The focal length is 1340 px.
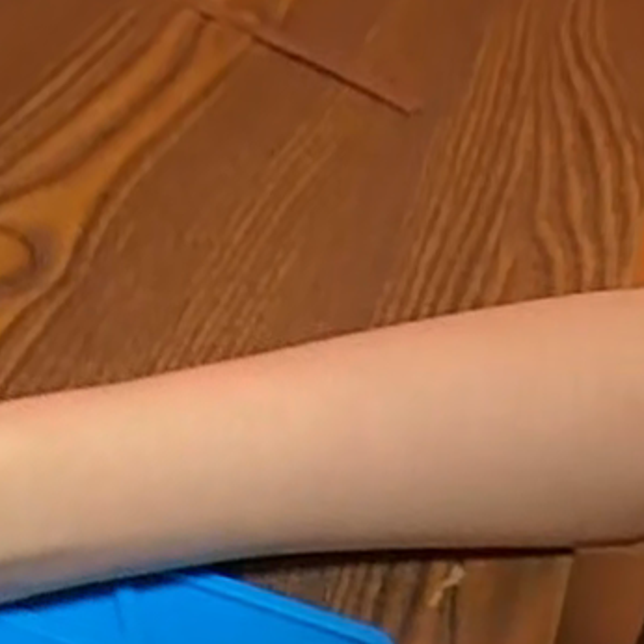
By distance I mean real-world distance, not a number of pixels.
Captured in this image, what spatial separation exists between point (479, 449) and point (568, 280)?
15.0 centimetres

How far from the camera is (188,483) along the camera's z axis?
29.7cm

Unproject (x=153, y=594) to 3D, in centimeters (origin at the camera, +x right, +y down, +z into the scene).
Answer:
(-4.1, 6.6, 32.0)

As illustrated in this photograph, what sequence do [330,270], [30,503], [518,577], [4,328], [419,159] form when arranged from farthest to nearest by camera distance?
[419,159] → [330,270] → [4,328] → [518,577] → [30,503]

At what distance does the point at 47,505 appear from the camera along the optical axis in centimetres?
28.5

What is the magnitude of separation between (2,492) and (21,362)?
0.370ft

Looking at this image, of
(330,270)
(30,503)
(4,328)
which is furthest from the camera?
(330,270)

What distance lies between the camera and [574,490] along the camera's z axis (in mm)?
340

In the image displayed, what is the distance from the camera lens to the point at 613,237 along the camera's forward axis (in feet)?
1.586

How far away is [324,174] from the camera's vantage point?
486 mm

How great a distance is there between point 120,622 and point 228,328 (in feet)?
0.402

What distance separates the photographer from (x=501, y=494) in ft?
1.094

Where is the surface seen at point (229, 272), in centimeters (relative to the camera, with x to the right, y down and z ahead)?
(-3.0, -1.6, 43.5)

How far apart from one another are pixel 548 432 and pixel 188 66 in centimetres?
28.1

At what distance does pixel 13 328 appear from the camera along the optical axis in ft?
1.320

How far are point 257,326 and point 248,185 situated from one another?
0.259 ft

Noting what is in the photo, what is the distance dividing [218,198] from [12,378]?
0.393 ft

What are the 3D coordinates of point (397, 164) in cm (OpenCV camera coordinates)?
(2.7, -5.7, 50.6)

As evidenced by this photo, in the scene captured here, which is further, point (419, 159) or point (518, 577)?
point (419, 159)

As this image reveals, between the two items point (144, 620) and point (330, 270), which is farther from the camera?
point (330, 270)

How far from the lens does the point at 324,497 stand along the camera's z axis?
0.314 m

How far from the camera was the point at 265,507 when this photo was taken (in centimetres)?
30.8
